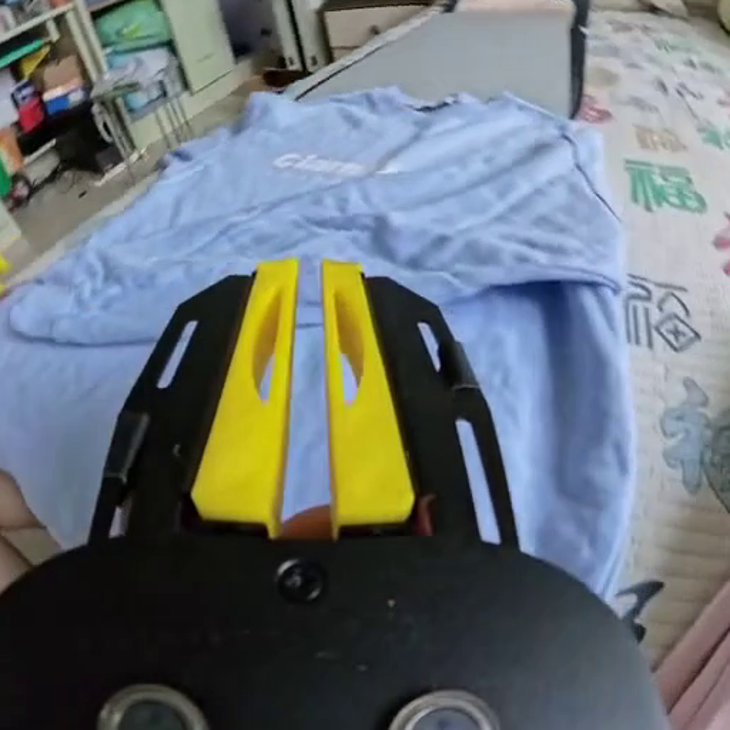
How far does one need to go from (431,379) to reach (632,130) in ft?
1.982

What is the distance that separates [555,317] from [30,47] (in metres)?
2.394

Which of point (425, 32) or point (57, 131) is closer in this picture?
point (425, 32)

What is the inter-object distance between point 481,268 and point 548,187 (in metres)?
0.132

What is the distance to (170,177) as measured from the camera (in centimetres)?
47.4

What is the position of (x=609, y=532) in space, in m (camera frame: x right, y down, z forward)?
(0.139, 0.101, 0.205)

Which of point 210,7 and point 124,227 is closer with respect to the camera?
point 124,227

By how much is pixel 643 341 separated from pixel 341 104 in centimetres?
55.2

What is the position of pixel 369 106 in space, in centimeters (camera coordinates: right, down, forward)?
(1.7, -39.8, 54.4)

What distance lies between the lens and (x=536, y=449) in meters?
0.240

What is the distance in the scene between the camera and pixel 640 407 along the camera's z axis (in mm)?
247

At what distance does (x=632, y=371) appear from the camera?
10.27 inches

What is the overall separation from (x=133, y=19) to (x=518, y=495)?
2562mm

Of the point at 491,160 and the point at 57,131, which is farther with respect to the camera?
the point at 57,131

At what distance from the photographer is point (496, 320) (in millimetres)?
288

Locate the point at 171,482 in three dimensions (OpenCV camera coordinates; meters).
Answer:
(-0.032, 0.021, 0.064)

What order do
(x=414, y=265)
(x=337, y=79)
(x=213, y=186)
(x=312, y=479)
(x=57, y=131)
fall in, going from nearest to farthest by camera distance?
1. (x=312, y=479)
2. (x=414, y=265)
3. (x=213, y=186)
4. (x=337, y=79)
5. (x=57, y=131)

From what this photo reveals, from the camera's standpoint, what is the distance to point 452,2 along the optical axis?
3.502 feet

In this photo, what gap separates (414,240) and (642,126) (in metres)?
0.446

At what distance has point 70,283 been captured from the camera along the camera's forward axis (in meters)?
0.372

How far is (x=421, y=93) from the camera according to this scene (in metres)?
0.571

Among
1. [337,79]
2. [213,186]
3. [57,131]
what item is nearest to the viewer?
[213,186]

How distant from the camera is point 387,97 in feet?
1.751
